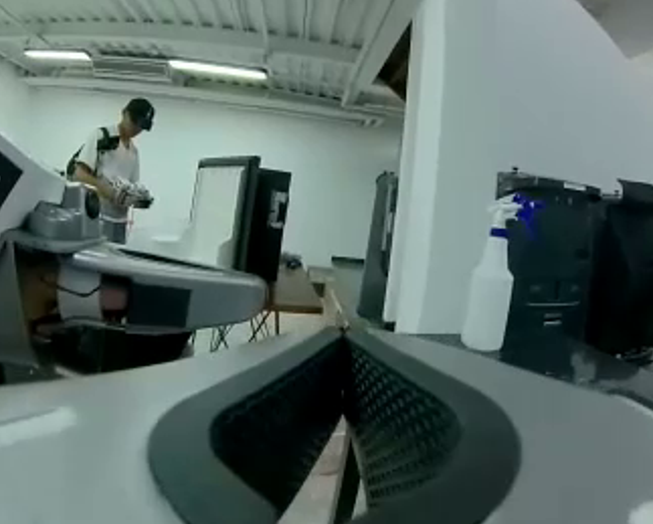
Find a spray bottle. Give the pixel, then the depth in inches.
(488, 280), 19.9 inches
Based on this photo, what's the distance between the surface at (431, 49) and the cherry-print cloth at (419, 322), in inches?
cherry-print cloth not visible
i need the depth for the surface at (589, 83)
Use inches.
67.4 inches
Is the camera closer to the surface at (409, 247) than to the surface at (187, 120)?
yes
